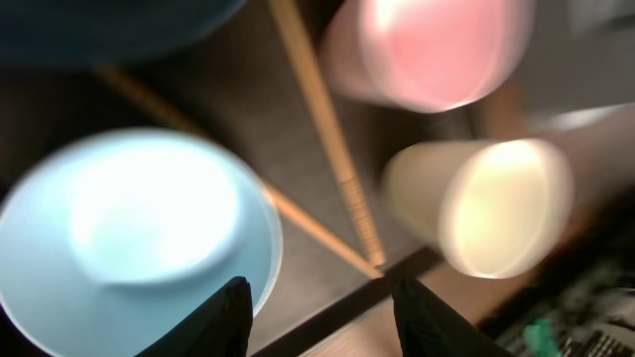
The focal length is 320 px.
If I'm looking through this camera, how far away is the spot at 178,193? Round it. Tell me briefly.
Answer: 19 cm, roughly.
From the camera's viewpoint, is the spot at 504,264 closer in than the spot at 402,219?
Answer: yep
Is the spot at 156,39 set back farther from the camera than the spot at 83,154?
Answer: yep
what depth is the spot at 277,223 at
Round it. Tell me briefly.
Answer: Close to 22 cm.
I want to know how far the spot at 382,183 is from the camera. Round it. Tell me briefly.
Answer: Depth: 24 cm.
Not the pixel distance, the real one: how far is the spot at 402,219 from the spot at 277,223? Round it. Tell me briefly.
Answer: roughly 9 cm
